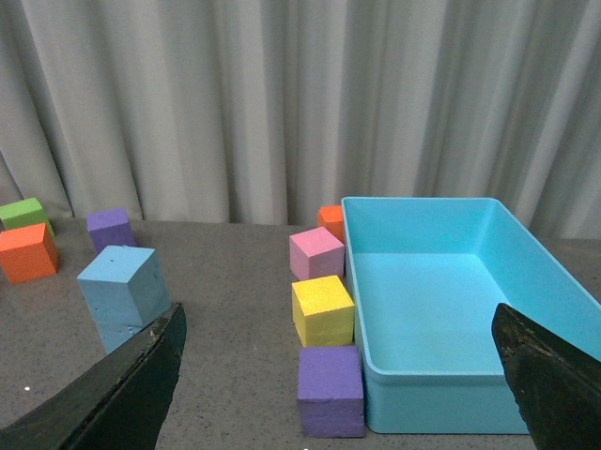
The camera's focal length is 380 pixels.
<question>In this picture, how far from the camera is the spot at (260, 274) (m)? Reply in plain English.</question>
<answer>0.569 m or so.</answer>
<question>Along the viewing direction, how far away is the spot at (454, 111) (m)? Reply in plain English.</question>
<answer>The spot at (454, 111) sits about 0.647 m away.</answer>
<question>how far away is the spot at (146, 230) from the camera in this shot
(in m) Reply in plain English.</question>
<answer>The camera is 0.684 m from the spot at (146, 230).</answer>
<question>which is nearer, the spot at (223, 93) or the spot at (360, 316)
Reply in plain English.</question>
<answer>The spot at (360, 316).</answer>
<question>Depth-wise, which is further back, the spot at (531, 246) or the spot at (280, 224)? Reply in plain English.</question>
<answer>The spot at (280, 224) is further away.</answer>
